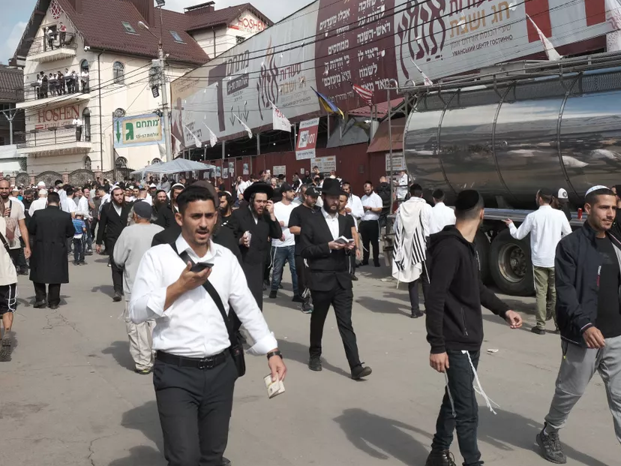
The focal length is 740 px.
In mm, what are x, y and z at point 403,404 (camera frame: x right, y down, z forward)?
(773, 1421, 6095)

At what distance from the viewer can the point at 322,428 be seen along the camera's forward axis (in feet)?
18.1

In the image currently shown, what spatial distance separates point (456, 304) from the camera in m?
4.33

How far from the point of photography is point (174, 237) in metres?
5.68

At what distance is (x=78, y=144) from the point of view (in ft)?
152

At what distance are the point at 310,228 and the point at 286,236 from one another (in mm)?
4696

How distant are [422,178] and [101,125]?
36.8m

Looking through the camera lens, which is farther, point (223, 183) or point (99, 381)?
point (223, 183)

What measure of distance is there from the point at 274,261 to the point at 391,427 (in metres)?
6.81

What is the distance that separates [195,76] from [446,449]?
117 feet

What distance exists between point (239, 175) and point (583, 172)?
81.2 ft

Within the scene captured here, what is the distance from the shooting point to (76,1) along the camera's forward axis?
47.5 m

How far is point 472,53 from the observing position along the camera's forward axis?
1953 centimetres

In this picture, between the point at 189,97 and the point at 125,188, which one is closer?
the point at 125,188

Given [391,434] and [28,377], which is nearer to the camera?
[391,434]

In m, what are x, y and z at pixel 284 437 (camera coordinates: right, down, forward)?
(-0.19, 1.47, 5.32)

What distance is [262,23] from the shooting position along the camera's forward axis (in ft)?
170

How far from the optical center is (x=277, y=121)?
85.3 feet

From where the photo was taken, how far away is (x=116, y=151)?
4566 cm

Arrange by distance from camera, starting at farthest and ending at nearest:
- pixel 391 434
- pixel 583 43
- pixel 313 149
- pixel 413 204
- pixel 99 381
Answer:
pixel 313 149 > pixel 583 43 > pixel 413 204 > pixel 99 381 > pixel 391 434

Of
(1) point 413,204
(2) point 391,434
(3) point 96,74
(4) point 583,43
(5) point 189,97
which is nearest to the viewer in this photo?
(2) point 391,434

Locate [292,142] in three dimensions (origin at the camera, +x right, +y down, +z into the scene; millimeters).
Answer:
(-794, -3895, 31757)

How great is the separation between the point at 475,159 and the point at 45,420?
8338 mm
